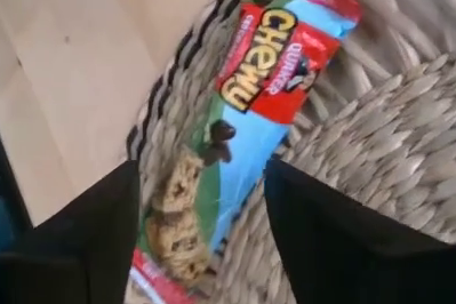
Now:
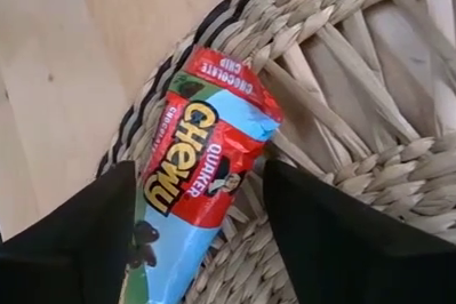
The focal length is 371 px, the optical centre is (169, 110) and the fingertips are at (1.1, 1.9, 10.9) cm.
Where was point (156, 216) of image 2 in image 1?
[233, 115]
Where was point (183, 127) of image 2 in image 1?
[262, 32]
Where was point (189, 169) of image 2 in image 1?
[269, 68]
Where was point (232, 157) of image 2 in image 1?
[311, 55]
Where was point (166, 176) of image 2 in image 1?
[245, 77]
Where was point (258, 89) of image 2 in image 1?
out of view
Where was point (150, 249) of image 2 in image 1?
[226, 146]
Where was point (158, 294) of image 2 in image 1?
[229, 193]
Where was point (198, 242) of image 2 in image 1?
[274, 135]
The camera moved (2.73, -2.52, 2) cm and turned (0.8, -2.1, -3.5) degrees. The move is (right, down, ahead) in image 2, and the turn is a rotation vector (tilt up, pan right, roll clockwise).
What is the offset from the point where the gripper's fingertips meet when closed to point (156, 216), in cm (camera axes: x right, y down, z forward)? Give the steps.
Match in image 1: (233, 115)
Lens distortion: small
Without the rotation = (233, 115) rotated by (-0.8, 2.1, 3.5) degrees = (247, 125)
Disparity in x = 247 - 156 = 91 px
Pixels from centre = 247 - 169 = 78 px
Depth = (focal length * move right - pixels from centre * move ahead) / disparity = (371 * 2.73 - 78 * 2) / 91 = (1012.83 - 156) / 91 = 856.83 / 91 = 9.4 cm
Right of the camera = (x - centre x) * depth / focal length = (156 - 169) * 9.4 / 371 = -0.3 cm
Down from the camera = (y - centre y) * depth / focal length = (216 - 110) * 9.4 / 371 = 2.7 cm
From the fingertips = (right, down, depth) - fingertips = (-0.3, 2.7, 9.4) - (1.1, 1.9, 10.9) = (-1.4, 0.8, -1.5) cm
Between the fingers? yes
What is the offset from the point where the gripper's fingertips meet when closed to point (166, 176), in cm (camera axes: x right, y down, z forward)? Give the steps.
Match in image 1: (245, 77)
Lens distortion: small
Without the rotation = (245, 77) rotated by (-0.8, 2.1, 3.5) degrees = (261, 87)
Disparity in x = 261 - 166 = 95 px
Pixels from centre = 261 - 169 = 92 px
Depth = (focal length * move right - pixels from centre * move ahead) / disparity = (371 * 2.73 - 92 * 2) / 95 = (1012.83 - 184) / 95 = 828.83 / 95 = 8.7 cm
Right of the camera = (x - centre x) * depth / focal length = (166 - 169) * 8.7 / 371 = -0.1 cm
Down from the camera = (y - centre y) * depth / focal length = (176 - 110) * 8.7 / 371 = 1.5 cm
From the fingertips = (right, down, depth) - fingertips = (-0.1, 1.5, 8.7) - (1.1, 1.9, 10.9) = (-1.2, -0.4, -2.2) cm
Between the fingers? maybe
